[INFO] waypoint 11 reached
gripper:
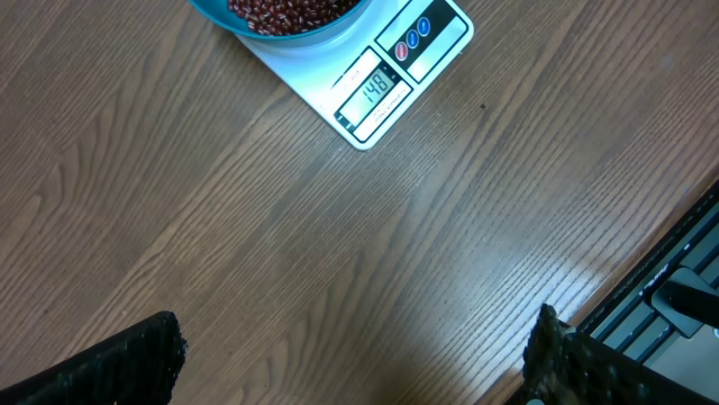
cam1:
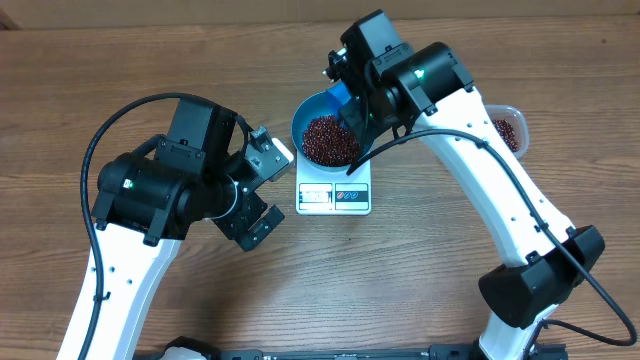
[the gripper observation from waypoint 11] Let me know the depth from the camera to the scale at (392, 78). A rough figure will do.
approx. 33cm
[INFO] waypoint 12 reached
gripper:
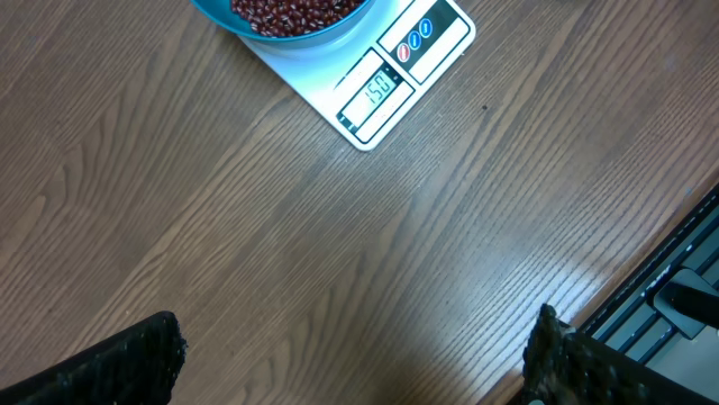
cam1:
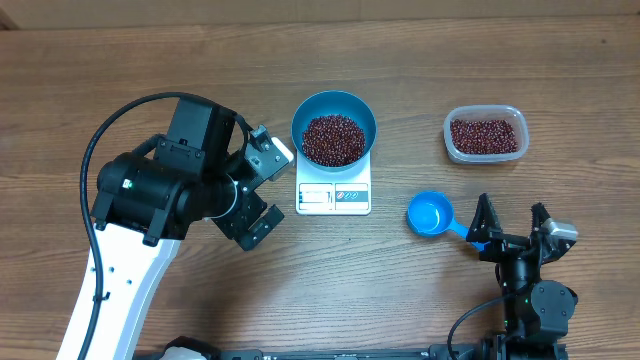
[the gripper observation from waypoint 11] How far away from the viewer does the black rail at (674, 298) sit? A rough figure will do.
approx. 33cm
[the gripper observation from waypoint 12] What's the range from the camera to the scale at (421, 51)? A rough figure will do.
approx. 33cm
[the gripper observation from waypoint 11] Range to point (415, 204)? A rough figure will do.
approx. 35cm
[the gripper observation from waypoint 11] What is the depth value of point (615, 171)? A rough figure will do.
approx. 34cm
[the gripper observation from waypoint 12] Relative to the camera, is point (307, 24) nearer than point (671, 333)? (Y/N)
Y
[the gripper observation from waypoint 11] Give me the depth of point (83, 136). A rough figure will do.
approx. 36cm
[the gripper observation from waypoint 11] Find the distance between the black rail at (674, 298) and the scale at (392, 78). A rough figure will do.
approx. 33cm
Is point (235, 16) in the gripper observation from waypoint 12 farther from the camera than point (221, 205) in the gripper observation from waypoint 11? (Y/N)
N
